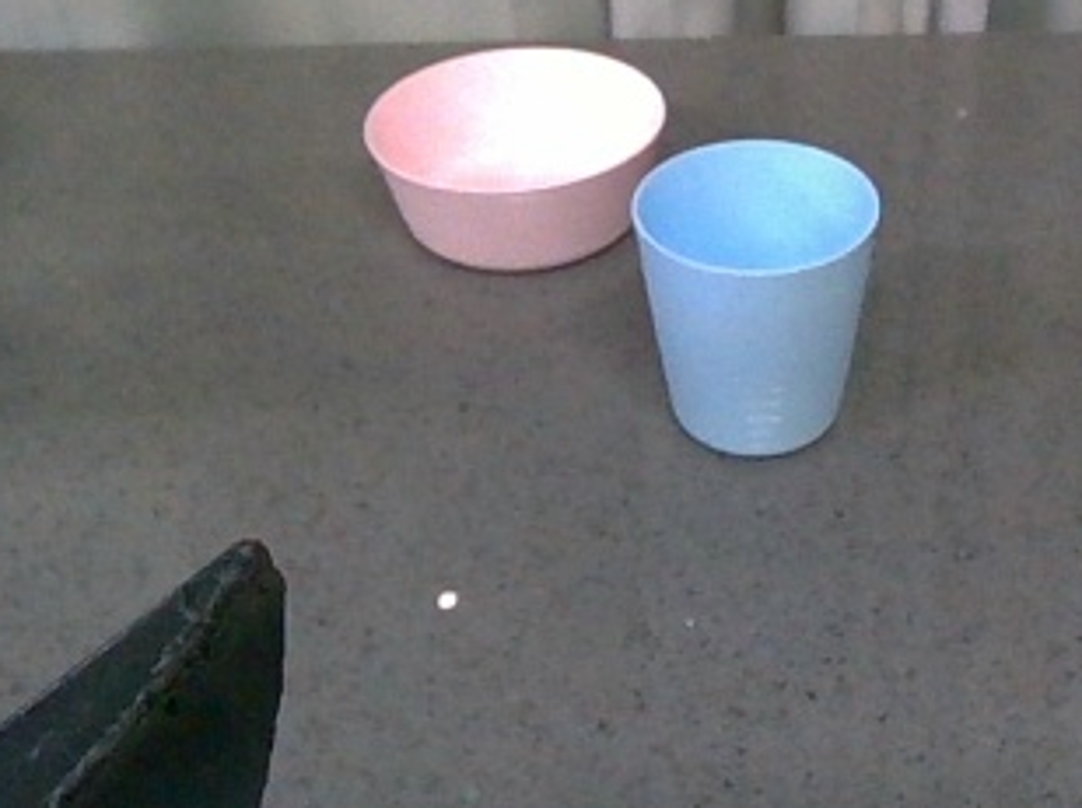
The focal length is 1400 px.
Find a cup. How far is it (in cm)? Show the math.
Pixel: (758, 229)
Opposite edges: (756, 141), (756, 452)
Apparent size = 452 - 141 = 311 px
Actual size ≈ 10.3 cm
Depth = focal length * actual size / apparent size = 1400 * 10.3 / 311 = 46.4 cm
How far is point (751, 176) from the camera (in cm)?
46.8
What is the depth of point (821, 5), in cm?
72.3
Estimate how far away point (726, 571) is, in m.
0.413
